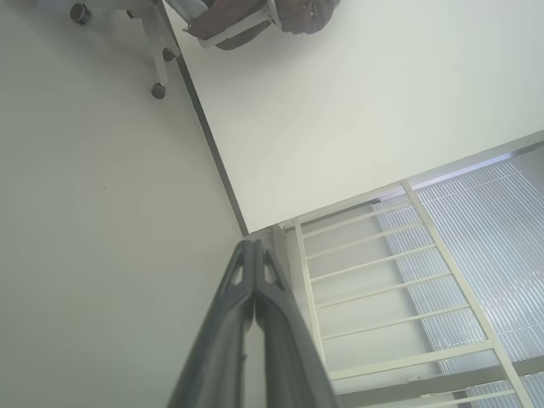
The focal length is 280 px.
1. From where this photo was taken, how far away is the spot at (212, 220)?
123.3 cm.
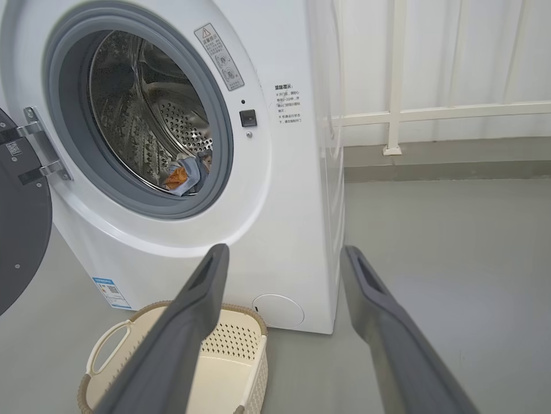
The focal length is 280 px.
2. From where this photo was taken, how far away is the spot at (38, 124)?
44.9 cm.
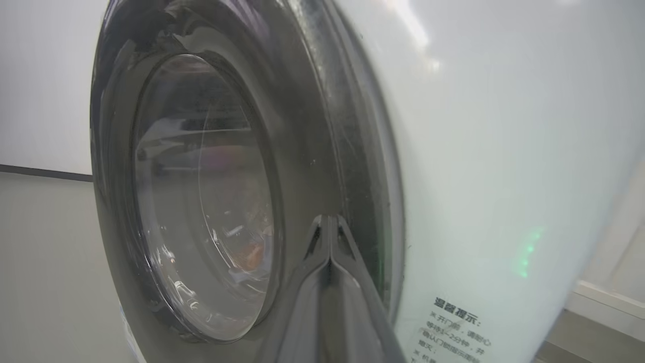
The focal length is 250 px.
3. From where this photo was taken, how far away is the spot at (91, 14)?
102.5 cm.
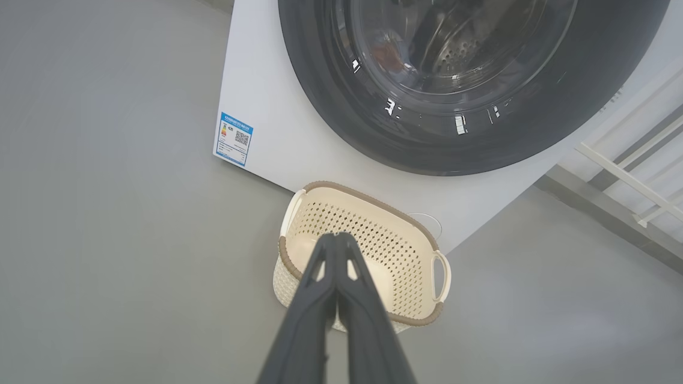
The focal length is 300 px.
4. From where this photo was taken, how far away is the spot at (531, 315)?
70.0 cm.
